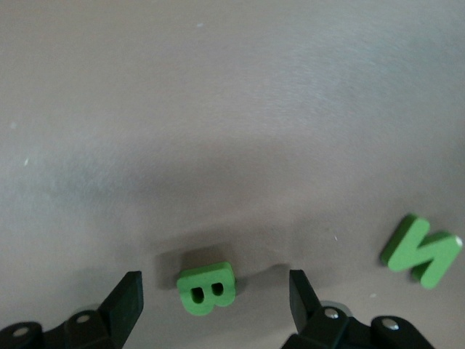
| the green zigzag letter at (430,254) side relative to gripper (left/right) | right |
